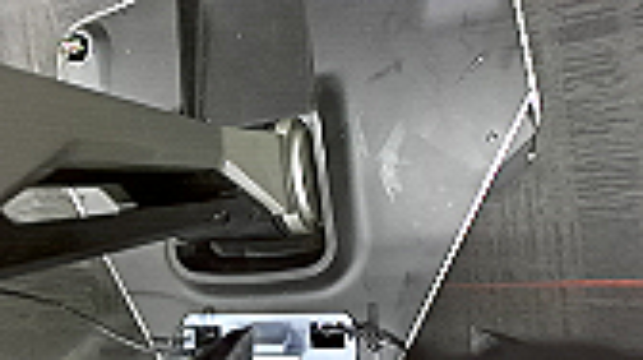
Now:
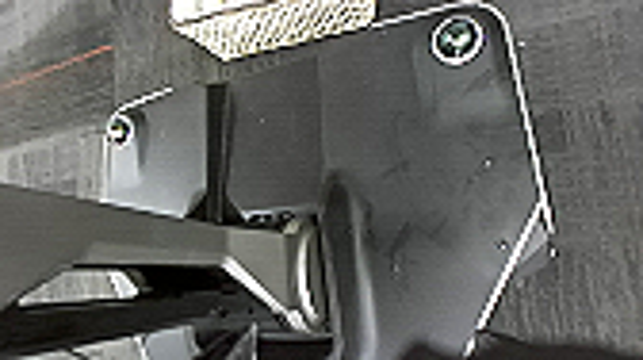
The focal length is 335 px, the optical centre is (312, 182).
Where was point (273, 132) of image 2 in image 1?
[254, 44]
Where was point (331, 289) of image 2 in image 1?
[323, 191]
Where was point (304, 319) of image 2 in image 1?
[300, 218]
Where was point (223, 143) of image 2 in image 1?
[198, 59]
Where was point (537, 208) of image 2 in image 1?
[526, 103]
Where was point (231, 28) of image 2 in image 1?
out of view
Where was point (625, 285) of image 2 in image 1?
[584, 202]
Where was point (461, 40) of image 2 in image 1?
out of view
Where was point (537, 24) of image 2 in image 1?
out of view
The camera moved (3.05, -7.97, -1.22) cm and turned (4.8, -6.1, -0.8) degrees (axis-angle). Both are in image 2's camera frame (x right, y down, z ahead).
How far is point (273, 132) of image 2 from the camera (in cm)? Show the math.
Match in image 1: (254, 44)
Lens distortion: small
Corrected for the turn = (254, 44) rotated by (-4.8, 6.1, 0.8) degrees = (293, 77)
Shift in y = 77 − 132 = -55 px
Pixels from centre = 77 − 182 = -105 px
Depth = (focal length × move down − pixels from centre × move ahead) / shift = (335 × (-7.97) − (-105) × (-1.22)) / (-55) = (-2669.95 − 128.1) / (-55) = -2798.05 / (-55) = 50.9 cm
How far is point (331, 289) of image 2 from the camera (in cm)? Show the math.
Match in image 1: (323, 191)
Lens distortion: small
Corrected for the turn = (323, 191) rotated by (-4.8, 6.1, 0.8) degrees = (359, 220)
Shift in y = 220 − 289 = -69 px
Pixels from centre = 220 − 182 = 38 px
Depth = (focal length × move down − pixels from centre × move ahead) / shift = (335 × (-7.97) − 38 × (-1.22)) / (-69) = (-2669.95 − (-46.36)) / (-69) = -2623.59 / (-69) = 38.0 cm
